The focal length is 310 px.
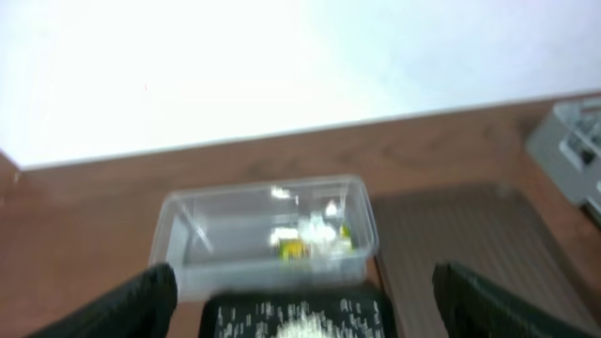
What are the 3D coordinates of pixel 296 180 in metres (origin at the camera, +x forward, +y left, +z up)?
(0.623, 0.014, -0.023)

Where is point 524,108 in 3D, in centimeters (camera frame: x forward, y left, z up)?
(72.7, -53.3, 14.7)

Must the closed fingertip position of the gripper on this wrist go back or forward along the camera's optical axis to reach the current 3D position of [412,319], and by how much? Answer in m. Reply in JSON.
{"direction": "forward", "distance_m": 0.349}

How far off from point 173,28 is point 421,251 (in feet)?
1.83

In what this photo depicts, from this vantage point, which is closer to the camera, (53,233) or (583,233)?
(583,233)

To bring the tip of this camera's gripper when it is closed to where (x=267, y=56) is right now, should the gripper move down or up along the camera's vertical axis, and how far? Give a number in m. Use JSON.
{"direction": "up", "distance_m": 0.242}

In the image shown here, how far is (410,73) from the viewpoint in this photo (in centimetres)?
63.5

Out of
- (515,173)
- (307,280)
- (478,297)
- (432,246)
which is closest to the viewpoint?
(478,297)

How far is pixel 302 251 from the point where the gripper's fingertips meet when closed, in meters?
0.42

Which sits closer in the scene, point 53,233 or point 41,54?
point 41,54

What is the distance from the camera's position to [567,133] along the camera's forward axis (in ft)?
1.79

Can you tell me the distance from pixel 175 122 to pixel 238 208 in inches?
9.95

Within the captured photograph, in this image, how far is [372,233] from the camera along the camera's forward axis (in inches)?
16.79

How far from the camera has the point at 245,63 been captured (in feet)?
1.86

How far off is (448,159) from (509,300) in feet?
2.08

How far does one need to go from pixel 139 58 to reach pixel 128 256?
35.0cm

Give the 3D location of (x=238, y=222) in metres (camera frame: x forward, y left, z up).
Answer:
(0.559, 0.117, -0.097)

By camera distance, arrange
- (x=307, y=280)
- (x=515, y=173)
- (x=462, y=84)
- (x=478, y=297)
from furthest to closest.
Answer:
(x=462, y=84) > (x=515, y=173) > (x=307, y=280) > (x=478, y=297)

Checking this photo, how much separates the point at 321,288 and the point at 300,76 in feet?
1.29

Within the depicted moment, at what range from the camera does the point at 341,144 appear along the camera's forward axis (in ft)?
2.24

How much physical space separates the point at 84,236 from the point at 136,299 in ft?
2.03

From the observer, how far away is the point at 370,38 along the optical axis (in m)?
0.56

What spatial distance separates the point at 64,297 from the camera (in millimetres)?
497

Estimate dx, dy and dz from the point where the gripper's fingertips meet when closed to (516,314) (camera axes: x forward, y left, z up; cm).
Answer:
(-3.6, -4.3, 0.5)

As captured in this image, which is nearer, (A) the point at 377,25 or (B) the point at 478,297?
(B) the point at 478,297

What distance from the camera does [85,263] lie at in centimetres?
53.2

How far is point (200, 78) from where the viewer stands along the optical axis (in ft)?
1.90
